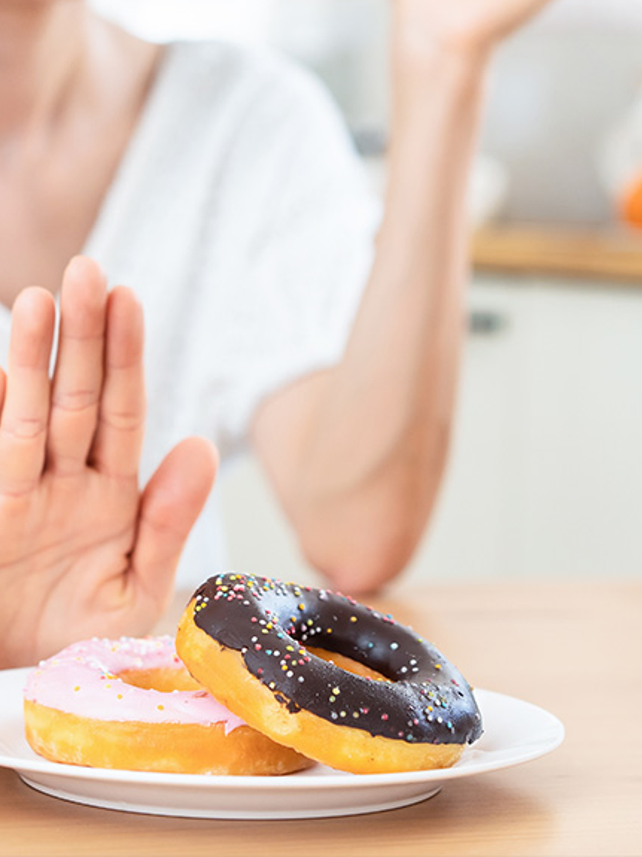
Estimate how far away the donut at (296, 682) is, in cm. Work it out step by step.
Endpoints: (185, 606), (468, 747)
Real size: about 9.4 cm
Apparent size = sqrt((468 - 185)^2 + (747 - 606)^2) = 316 px
Focal length: about 1700 px
Distance = focal length * real size / apparent size = 1700 * 9.4 / 316 = 50.6 cm
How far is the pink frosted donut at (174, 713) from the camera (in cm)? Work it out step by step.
Endpoints: (32, 749), (312, 762)
Real size: about 8.6 cm
Apparent size = sqrt((312 - 32)^2 + (762 - 749)^2) = 280 px
Distance = focal length * real size / apparent size = 1700 * 8.6 / 280 = 52.2 cm
